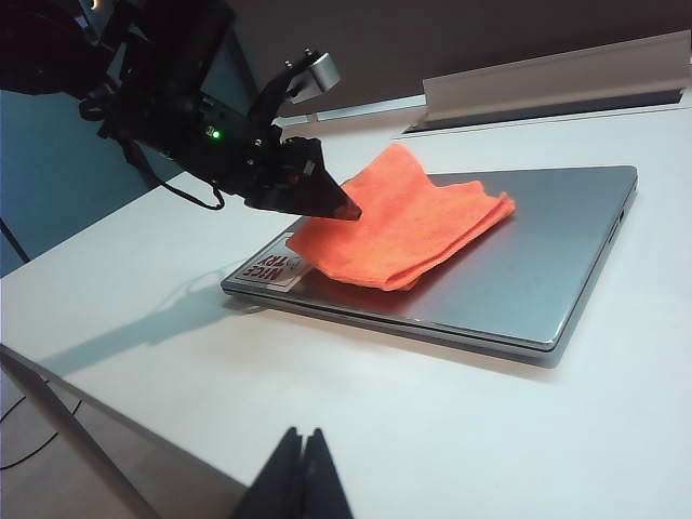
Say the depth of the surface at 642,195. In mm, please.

420 mm.

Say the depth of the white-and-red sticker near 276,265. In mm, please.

480 mm.

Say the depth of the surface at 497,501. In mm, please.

235 mm.

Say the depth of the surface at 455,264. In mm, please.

385 mm.

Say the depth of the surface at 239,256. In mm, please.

568 mm.

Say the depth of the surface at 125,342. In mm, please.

481 mm.

